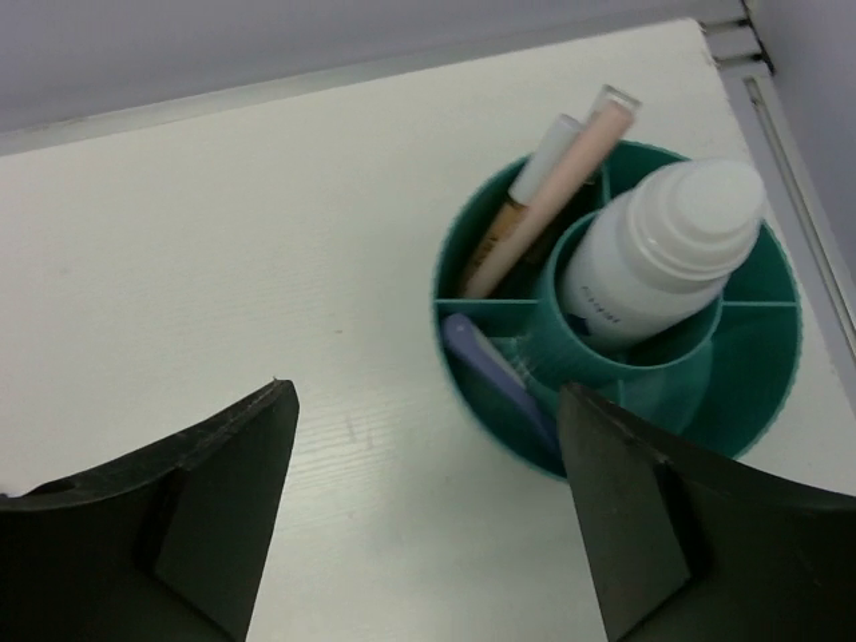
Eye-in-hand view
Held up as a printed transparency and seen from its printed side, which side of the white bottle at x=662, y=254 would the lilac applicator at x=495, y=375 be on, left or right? left
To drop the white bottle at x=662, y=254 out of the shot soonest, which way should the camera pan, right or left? left
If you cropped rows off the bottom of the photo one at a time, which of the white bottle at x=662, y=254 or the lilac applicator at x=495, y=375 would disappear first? the lilac applicator
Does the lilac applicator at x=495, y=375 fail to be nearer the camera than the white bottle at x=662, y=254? yes
